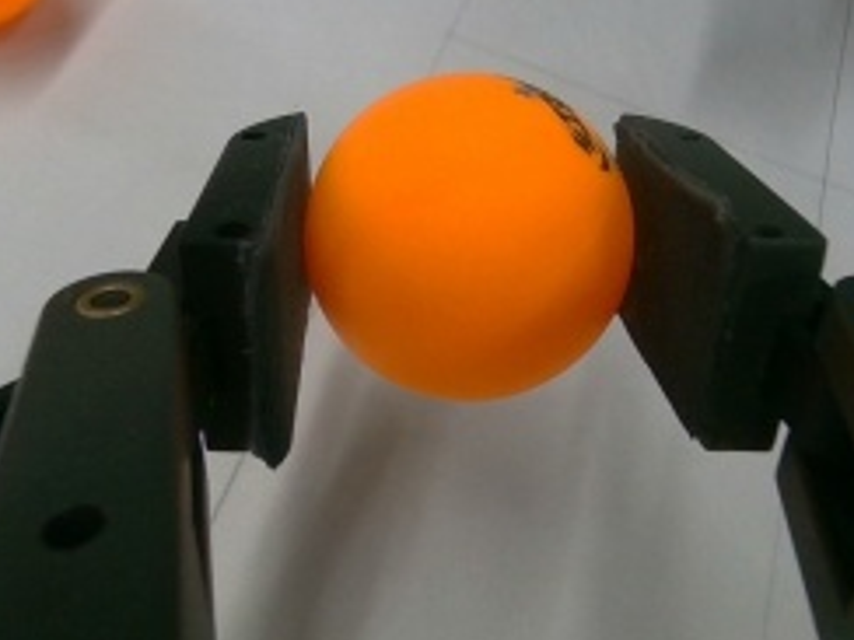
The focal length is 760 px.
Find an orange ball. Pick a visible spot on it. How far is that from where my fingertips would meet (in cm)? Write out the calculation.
Where the fingertips would meet: pixel (445, 212), depth ≈ 10.8 cm
Orange ball: pixel (470, 236), depth ≈ 7.0 cm
Forward = object depth - fingertip depth = 7.0 - 10.8 = -3.8 cm
Right of the fingertips ≈ 0.1 cm
Down from the fingertips ≈ 0.4 cm
Distance = √(forward² + right² + down²) = √((-3.8)² + 0.1² + 0.4²) = 3.8 cm
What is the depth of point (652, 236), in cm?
9.1
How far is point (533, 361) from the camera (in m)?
0.078
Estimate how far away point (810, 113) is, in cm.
18.2
